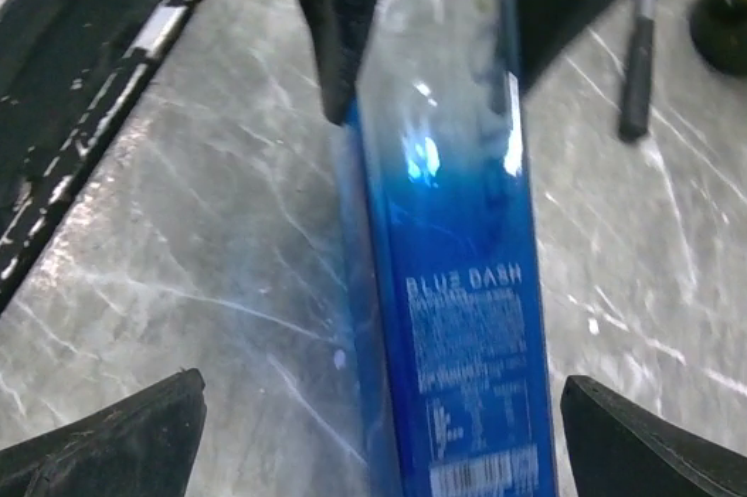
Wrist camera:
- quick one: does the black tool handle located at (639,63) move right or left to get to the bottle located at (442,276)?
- Left
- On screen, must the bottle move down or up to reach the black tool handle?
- Up
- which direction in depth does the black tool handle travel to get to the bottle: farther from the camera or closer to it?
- Closer
